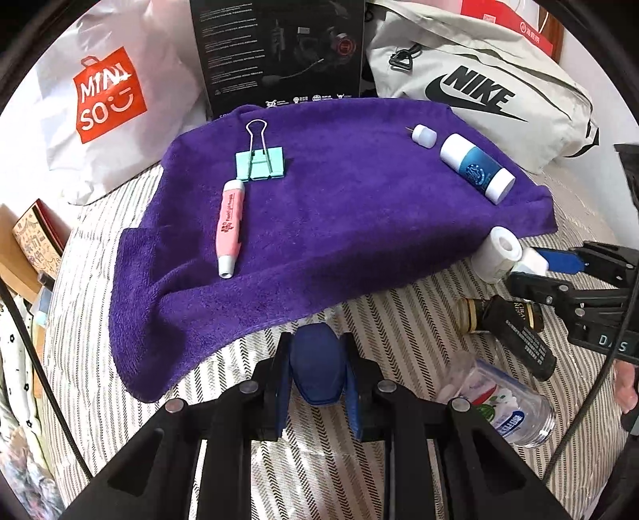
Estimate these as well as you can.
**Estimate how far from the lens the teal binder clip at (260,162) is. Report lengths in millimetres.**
Estimated at 190 millimetres.

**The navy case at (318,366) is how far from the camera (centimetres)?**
9.0 centimetres from the camera.

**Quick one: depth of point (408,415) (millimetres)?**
About 62 millimetres from the camera.

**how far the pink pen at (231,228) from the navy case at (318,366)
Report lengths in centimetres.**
10.9 centimetres or so.

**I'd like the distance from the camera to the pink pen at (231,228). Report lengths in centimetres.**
The depth is 15.4 centimetres.

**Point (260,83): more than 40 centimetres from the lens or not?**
nope

